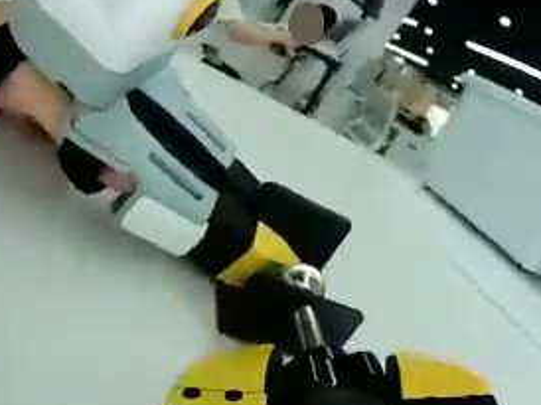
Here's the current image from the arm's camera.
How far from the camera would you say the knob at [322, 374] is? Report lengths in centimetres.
11.1 cm
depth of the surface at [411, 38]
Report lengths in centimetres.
488.7 cm
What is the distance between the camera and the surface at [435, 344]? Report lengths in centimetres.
24.6 cm
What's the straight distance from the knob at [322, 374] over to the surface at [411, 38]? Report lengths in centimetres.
554.7 cm
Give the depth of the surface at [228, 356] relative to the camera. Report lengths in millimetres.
105 mm
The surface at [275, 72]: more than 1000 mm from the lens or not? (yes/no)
yes
